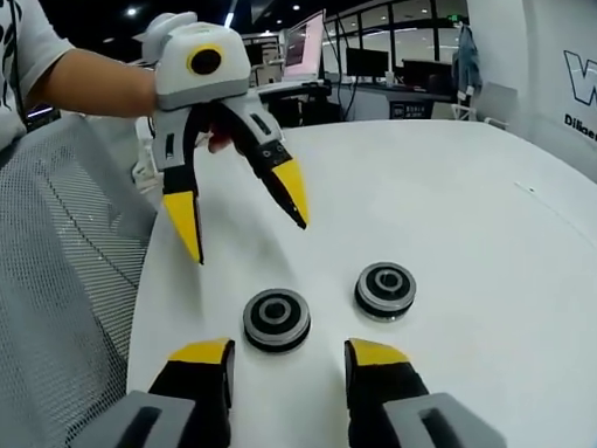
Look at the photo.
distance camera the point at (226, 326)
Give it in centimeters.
15.7 cm

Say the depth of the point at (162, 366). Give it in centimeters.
12.8 cm

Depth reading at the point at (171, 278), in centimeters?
19.8 cm

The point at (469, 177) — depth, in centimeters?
33.6 cm

